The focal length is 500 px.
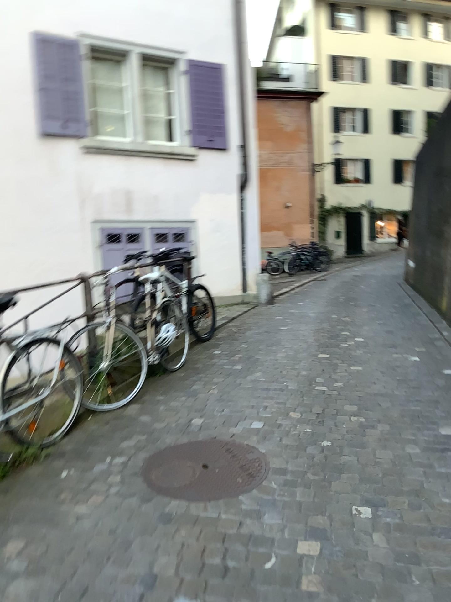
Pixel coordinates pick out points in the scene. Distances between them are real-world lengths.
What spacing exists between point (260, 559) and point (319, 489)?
617 millimetres

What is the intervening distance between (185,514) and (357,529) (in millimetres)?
787

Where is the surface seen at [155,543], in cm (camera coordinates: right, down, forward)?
(-30, 107, 216)

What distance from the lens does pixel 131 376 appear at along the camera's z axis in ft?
14.5

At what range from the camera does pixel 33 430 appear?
3.07 meters

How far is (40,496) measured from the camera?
2598 millimetres

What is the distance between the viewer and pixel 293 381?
13.9 ft

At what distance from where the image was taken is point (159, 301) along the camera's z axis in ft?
15.5

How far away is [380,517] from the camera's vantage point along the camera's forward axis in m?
2.28

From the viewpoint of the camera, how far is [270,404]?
3744 mm

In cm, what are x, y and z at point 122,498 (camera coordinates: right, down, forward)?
(-52, 104, 254)

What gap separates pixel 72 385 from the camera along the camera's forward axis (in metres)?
3.42

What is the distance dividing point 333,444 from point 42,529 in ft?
5.48

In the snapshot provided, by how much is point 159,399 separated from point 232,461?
1.24 m

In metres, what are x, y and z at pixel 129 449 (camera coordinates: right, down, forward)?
(-0.59, 0.96, 3.09)

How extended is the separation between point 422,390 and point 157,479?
2.20 m

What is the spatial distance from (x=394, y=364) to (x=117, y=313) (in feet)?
8.33

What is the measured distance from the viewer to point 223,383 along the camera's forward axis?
433 cm
